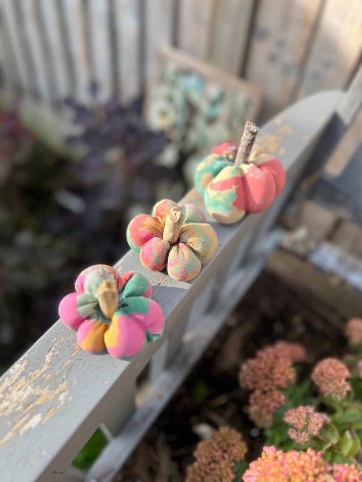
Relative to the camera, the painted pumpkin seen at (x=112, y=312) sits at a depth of 13.2 in.
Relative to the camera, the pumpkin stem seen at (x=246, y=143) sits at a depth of 15.5 in.
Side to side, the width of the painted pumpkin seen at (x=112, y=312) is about 2.7 in.
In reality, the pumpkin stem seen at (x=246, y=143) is 0.4 in wide.
